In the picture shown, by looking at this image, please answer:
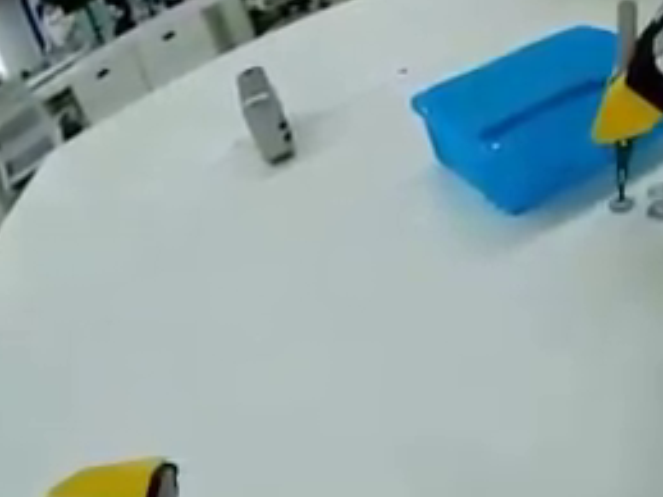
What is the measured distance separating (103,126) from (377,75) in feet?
2.117

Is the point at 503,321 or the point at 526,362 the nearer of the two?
the point at 526,362

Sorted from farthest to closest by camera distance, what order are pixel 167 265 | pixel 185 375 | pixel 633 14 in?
pixel 167 265 > pixel 185 375 > pixel 633 14

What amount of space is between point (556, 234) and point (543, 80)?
0.167 metres

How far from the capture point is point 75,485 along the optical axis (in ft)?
0.315

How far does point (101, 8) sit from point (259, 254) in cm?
563.3

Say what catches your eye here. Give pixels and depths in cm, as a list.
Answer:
- tweezers (623,172): 26.1 cm

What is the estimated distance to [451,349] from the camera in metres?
0.254

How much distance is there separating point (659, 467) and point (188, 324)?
296 mm

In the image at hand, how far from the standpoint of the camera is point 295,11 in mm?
4226

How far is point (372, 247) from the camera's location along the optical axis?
0.344 meters

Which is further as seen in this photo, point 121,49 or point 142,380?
point 121,49

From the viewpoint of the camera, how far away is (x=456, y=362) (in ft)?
0.810

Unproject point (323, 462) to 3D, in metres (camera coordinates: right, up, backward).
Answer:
(-0.008, -0.097, -0.235)

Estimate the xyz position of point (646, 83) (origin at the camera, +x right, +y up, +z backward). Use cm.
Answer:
(13.6, 7.3, -20.1)

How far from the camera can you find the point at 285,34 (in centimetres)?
96.1

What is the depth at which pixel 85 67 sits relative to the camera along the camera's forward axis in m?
2.432

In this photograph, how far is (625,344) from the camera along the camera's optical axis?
0.210m
